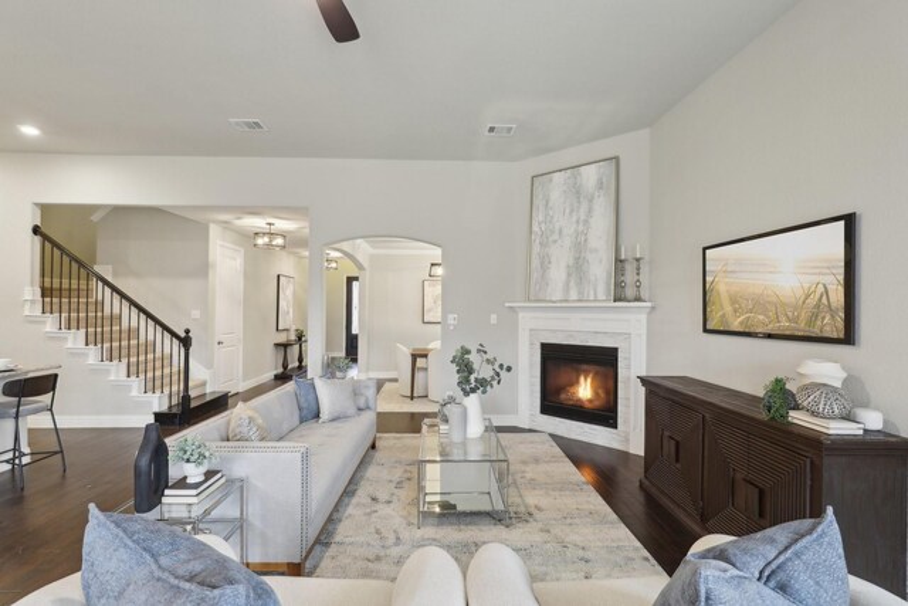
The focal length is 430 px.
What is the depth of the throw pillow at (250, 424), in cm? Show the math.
Endpoints: (227, 432), (268, 432)
Physical span ≈ 25.9 cm
Apparent span = 268 - 227 = 41 px
Depth = focal length * physical span / apparent span = 430 * 25.9 / 41 = 271.6 cm
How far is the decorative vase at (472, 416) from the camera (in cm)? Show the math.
Endpoints: (471, 393), (476, 438)
Physical span ≈ 35.9 cm
Apparent span = sqrt((476 - 471)^2 + (438 - 393)^2) = 45 px
Depth = focal length * physical span / apparent span = 430 * 35.9 / 45 = 343.0 cm
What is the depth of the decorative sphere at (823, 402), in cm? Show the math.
Endpoints: (795, 393), (851, 407)
Physical span ≈ 27.9 cm
Apparent span = sqrt((851 - 795)^2 + (407 - 393)^2) = 58 px
Depth = focal length * physical span / apparent span = 430 * 27.9 / 58 = 206.8 cm
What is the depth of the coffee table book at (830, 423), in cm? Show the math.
Endpoints: (788, 416), (863, 432)
Physical span ≈ 34.7 cm
Apparent span = sqrt((863 - 788)^2 + (432 - 416)^2) = 77 px
Depth = focal length * physical span / apparent span = 430 * 34.7 / 77 = 193.8 cm
